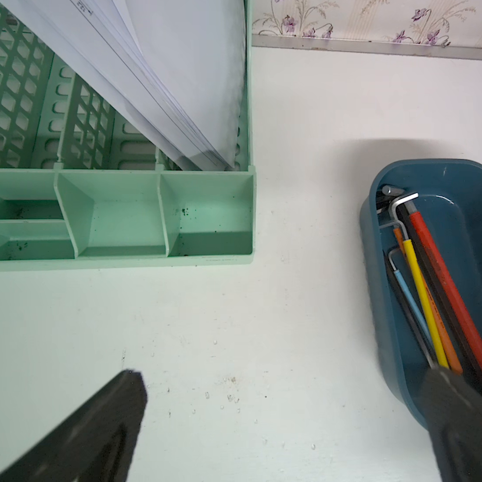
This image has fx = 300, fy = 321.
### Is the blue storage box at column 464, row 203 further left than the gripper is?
Nope

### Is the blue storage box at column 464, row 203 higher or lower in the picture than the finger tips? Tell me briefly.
The blue storage box at column 464, row 203 is higher in the picture.

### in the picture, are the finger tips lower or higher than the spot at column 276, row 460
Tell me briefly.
The finger tips are higher in the picture.

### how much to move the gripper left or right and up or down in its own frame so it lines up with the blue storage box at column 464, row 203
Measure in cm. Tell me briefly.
Go 22.6cm right and 6.7cm down.

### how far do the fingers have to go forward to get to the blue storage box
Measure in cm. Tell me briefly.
Approximately 27.6cm.

